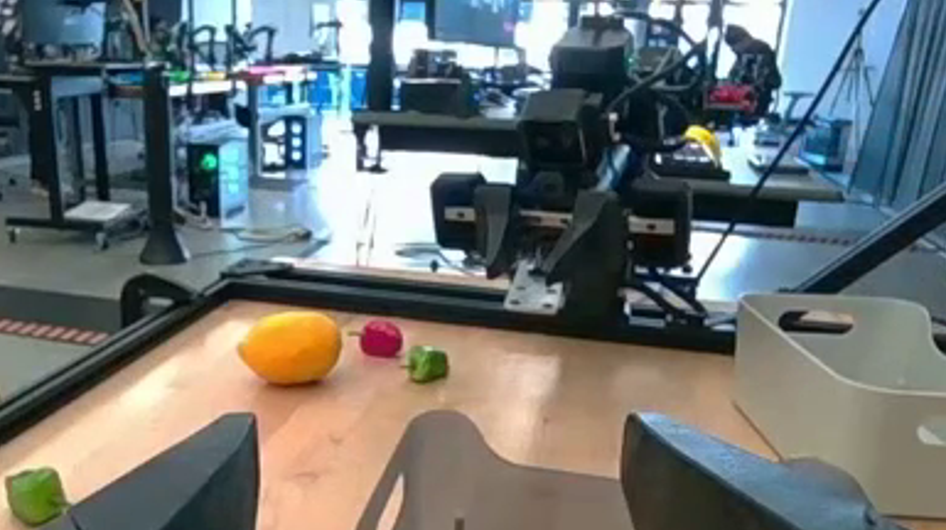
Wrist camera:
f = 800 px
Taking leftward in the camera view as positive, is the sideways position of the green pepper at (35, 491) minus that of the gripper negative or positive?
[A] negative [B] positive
B

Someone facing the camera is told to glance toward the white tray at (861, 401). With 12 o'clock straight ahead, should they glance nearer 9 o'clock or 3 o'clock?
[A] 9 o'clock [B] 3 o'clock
A

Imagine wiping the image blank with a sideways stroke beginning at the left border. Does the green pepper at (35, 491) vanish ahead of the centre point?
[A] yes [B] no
A

